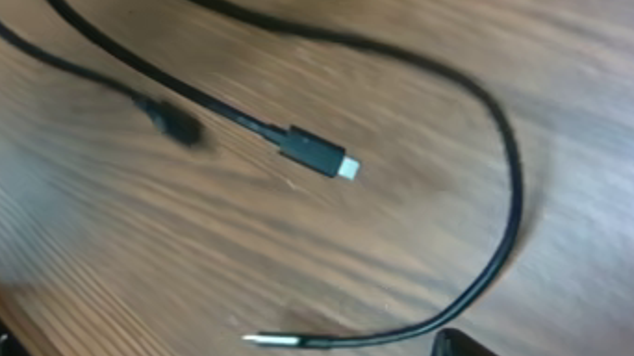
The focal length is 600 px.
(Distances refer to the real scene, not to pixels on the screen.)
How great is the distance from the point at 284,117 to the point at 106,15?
0.17m

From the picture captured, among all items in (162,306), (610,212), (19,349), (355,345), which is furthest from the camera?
(19,349)

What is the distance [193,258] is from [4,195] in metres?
0.20

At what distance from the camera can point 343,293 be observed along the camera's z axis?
31.1 cm

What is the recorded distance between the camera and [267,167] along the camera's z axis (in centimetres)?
33.8

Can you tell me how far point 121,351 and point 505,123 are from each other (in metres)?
0.26

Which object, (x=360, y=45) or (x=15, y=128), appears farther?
(x=15, y=128)

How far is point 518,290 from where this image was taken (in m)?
0.28

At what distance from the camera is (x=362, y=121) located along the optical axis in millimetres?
314

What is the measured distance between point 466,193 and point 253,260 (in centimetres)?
12.0

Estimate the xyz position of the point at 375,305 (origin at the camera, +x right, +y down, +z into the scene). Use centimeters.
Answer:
(2.6, 6.1, 30.3)

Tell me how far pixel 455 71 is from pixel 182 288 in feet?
0.65

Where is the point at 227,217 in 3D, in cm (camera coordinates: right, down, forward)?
(-5.3, 2.3, 34.8)

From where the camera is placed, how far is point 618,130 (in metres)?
0.26

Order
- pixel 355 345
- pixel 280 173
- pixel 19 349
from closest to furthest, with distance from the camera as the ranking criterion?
1. pixel 355 345
2. pixel 280 173
3. pixel 19 349

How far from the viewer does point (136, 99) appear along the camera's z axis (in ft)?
1.28

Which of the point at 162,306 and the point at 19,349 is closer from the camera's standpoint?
the point at 162,306

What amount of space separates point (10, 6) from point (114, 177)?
0.21 metres

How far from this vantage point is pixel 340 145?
31.8 centimetres

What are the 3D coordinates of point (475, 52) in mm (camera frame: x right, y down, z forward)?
(72, -59, 292)

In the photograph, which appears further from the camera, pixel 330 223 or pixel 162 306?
pixel 162 306

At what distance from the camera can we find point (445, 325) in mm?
289

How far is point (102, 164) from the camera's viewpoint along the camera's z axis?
0.40 meters
